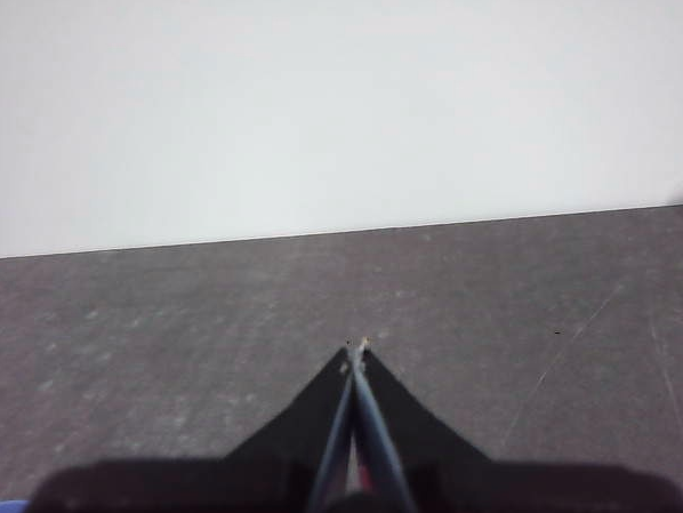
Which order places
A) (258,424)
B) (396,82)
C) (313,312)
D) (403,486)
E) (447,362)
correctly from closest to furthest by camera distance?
(403,486)
(258,424)
(447,362)
(313,312)
(396,82)

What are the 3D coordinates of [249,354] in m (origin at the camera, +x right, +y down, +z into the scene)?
(-0.105, 0.112, 0.590)

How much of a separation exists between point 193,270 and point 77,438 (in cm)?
32.5

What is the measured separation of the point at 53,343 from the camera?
66.9 cm

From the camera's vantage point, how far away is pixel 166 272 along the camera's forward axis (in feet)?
2.625

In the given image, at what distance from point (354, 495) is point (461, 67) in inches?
27.14

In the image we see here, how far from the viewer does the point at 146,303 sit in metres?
0.725

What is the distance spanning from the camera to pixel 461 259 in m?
0.705

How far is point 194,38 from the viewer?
722mm

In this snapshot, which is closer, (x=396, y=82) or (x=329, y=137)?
(x=396, y=82)

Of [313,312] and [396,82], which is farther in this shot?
[396,82]

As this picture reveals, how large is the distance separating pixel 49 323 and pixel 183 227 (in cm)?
25.0

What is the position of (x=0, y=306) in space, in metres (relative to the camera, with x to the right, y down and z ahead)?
(-0.503, 0.074, 0.775)

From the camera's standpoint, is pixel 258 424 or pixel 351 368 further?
pixel 258 424

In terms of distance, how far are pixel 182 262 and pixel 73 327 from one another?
18.5cm

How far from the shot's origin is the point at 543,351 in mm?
522

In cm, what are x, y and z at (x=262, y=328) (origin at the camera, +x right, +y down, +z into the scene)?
(-9.7, 8.8, 63.3)

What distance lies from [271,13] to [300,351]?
17.68 inches

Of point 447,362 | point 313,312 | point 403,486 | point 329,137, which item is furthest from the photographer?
point 329,137

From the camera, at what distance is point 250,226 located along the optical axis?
2.821 ft

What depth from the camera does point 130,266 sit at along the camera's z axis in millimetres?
833

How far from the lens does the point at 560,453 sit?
1.363 feet

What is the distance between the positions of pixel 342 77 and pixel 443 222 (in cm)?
27.2
